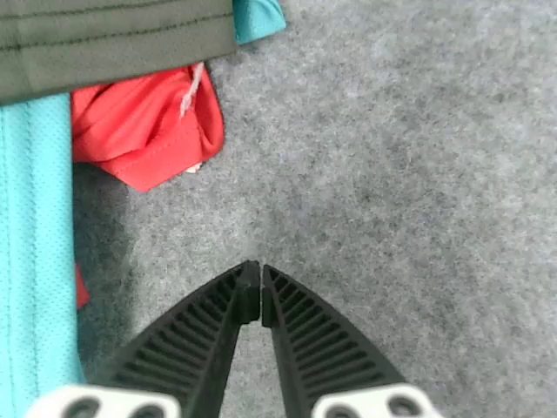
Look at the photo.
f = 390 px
Q1. Would you say the teal shirt located at <36, 226> lies more than 20cm from where the camera is? Return a boolean.
A1. false

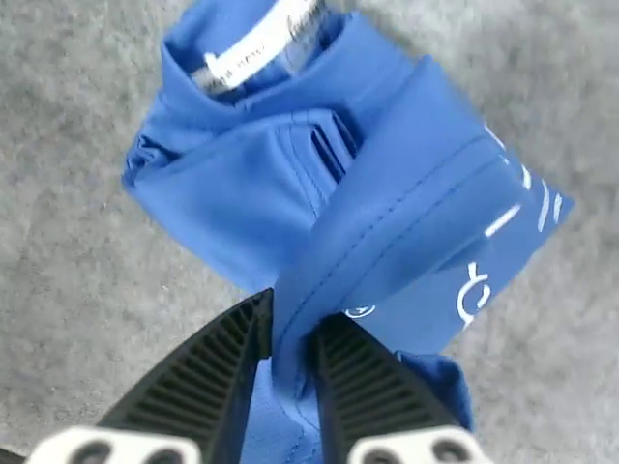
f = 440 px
Q2. Would you say point <516, 332> lies more than 60cm from where the camera is? Return a boolean.
A2. false

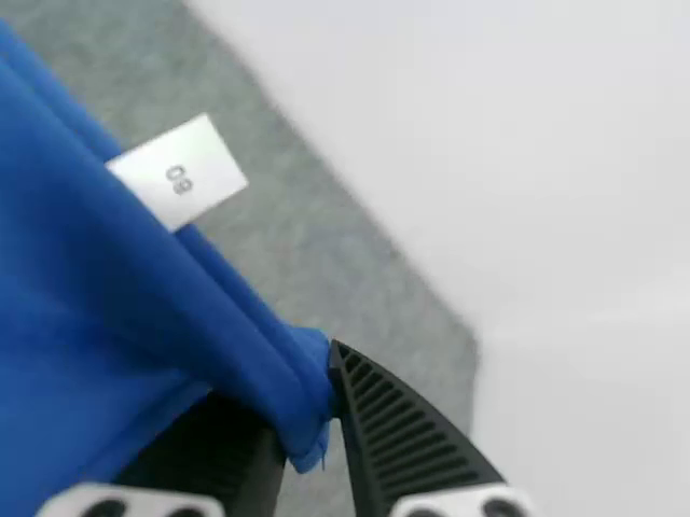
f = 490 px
Q3. Would you say point <205, 477> lies more than 20cm from where the camera is? Return a boolean.
A3. false

